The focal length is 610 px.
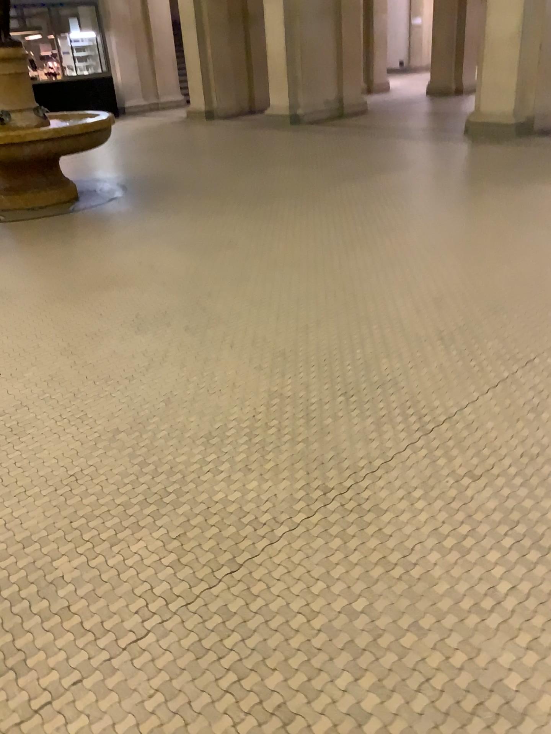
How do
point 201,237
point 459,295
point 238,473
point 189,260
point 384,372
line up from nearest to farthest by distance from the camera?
point 238,473, point 384,372, point 459,295, point 189,260, point 201,237

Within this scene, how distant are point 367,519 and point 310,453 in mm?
393

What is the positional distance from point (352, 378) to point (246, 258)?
6.27 feet

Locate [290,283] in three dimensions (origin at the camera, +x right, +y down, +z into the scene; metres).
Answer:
(0.10, -0.47, 3.82)

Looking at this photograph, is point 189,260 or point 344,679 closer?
point 344,679

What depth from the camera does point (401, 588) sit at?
1667mm

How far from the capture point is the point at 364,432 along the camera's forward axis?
2318 millimetres

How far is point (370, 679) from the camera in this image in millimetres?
1438

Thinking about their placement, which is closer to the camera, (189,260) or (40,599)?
(40,599)

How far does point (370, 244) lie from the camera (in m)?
4.43

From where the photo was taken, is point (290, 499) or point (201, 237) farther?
point (201, 237)

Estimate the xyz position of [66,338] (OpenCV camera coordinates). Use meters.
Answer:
(-1.14, -0.11, 3.33)

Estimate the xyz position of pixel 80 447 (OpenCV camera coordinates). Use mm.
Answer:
(-755, 344, 2375)

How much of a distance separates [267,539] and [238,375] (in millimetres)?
1060

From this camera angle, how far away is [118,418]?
255 centimetres

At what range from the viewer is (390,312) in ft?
10.9

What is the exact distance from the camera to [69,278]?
4258mm

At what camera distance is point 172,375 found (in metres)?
2.85

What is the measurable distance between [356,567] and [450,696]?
0.43m

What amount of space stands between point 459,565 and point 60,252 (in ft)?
13.4

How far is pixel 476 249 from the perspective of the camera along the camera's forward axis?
13.7 feet

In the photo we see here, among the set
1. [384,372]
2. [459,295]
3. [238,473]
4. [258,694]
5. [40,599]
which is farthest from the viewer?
[459,295]

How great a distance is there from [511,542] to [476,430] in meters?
0.58
